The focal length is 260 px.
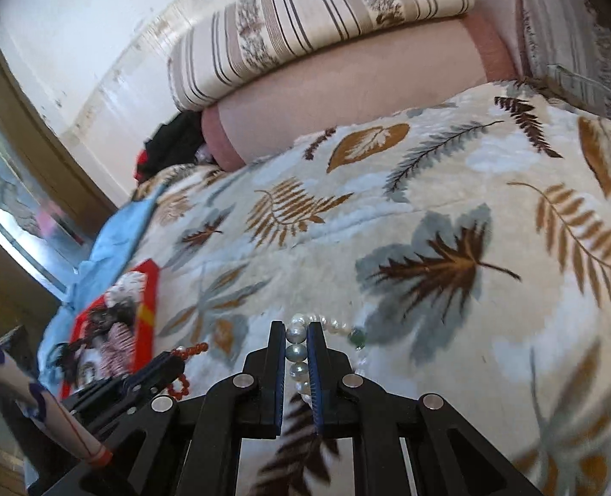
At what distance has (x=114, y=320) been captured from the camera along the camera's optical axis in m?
0.291

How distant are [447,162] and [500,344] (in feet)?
0.754

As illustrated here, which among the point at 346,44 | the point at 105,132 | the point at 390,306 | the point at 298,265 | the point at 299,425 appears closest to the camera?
the point at 299,425

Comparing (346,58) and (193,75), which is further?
(193,75)

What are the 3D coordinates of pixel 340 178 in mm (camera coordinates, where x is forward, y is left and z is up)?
(358, -50, 98)

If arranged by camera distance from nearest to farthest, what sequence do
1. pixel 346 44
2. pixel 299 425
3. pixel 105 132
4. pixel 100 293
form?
pixel 299 425 → pixel 346 44 → pixel 100 293 → pixel 105 132

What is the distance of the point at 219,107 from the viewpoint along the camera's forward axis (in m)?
0.573

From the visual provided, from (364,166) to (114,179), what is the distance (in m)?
1.385

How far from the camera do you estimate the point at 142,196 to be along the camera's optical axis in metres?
0.767

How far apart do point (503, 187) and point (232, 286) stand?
0.332 metres

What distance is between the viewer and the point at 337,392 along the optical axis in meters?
0.071

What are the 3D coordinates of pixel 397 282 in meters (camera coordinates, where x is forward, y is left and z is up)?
(0.216, -0.080, -0.029)

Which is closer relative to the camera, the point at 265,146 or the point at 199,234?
the point at 199,234

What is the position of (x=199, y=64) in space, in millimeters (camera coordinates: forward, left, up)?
(476, 243, 442)

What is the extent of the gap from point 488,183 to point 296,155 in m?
0.360

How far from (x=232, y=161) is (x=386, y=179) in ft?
1.515

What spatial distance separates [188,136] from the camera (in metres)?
0.724

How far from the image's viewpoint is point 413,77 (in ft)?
1.391

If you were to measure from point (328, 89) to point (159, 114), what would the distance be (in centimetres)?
74.2

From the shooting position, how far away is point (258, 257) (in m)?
0.325

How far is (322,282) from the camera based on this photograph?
0.255 m

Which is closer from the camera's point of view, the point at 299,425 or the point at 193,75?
the point at 299,425

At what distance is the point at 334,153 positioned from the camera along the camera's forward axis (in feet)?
1.359
